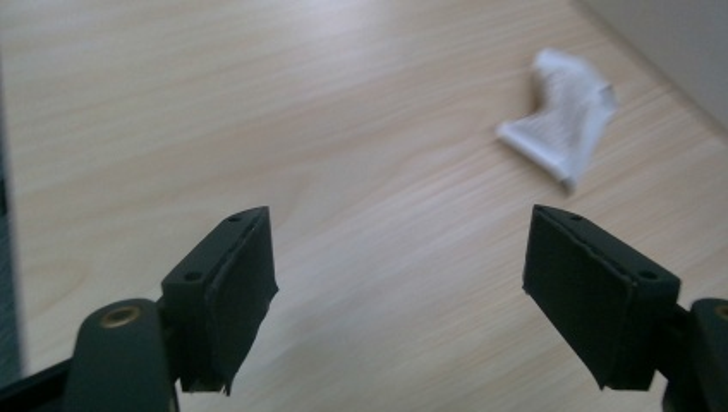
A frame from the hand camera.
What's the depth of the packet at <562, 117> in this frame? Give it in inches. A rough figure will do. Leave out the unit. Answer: 8
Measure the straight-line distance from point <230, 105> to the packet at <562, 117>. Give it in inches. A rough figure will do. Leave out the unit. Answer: 7
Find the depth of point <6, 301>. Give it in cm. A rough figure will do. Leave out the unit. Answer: 14
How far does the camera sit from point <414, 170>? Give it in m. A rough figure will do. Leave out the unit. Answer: 0.17
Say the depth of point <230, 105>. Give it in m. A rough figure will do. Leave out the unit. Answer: 0.18
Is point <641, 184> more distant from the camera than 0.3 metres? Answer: nope
